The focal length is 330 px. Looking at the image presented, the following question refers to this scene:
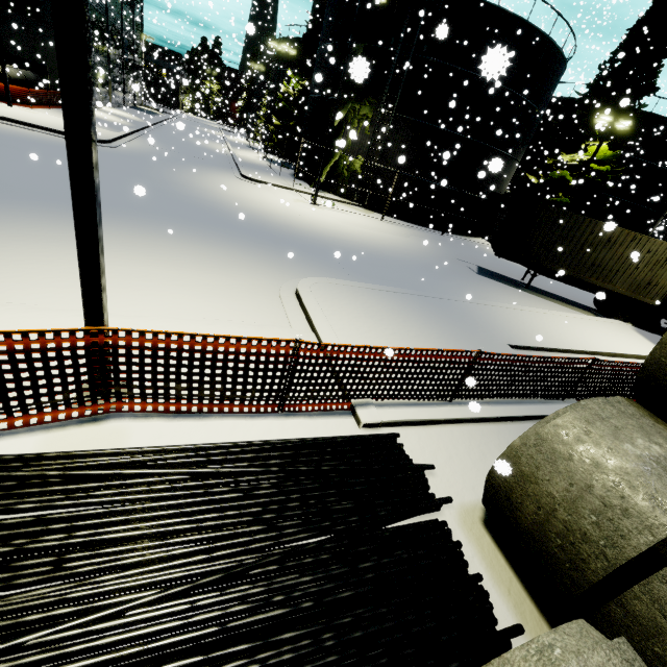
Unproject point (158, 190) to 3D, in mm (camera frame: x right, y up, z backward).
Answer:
(-7136, 5858, -13633)

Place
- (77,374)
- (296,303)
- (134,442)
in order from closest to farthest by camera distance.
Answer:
(77,374) → (134,442) → (296,303)

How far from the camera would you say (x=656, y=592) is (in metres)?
2.38

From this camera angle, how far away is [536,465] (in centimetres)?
324

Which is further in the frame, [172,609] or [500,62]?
[172,609]

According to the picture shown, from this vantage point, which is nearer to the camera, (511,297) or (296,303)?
(296,303)

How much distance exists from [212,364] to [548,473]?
366cm

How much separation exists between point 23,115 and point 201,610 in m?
26.5

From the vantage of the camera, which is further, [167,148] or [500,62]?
[167,148]

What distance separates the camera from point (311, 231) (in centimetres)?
1459

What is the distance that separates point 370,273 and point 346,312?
4396 mm

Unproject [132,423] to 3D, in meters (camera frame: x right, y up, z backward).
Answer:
(-2.34, -1.05, -3.89)

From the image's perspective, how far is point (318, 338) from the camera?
661 cm

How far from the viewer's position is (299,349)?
4.20m

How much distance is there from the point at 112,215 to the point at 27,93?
20.9 metres

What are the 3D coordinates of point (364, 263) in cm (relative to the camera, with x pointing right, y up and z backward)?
(117, 267, -1268)

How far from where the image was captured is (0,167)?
35.2 ft

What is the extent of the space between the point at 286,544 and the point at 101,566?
149 centimetres

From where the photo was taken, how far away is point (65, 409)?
3.66 meters

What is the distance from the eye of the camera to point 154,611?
2.42 meters

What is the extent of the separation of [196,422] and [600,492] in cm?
419

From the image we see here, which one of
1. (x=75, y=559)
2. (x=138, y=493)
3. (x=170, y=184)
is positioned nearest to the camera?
(x=75, y=559)

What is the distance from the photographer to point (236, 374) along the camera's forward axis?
4.08 m
